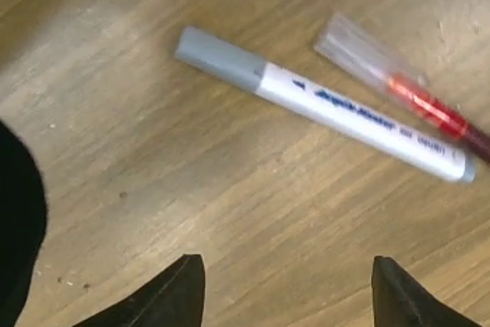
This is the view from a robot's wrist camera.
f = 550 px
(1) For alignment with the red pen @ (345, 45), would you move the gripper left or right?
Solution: right
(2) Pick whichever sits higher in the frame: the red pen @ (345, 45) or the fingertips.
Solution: the red pen @ (345, 45)
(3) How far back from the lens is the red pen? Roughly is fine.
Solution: 196 mm
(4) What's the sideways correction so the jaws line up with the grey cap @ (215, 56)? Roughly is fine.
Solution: left 27 mm
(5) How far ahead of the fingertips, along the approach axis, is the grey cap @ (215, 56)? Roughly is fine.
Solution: 79 mm
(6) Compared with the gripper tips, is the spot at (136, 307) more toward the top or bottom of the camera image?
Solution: bottom
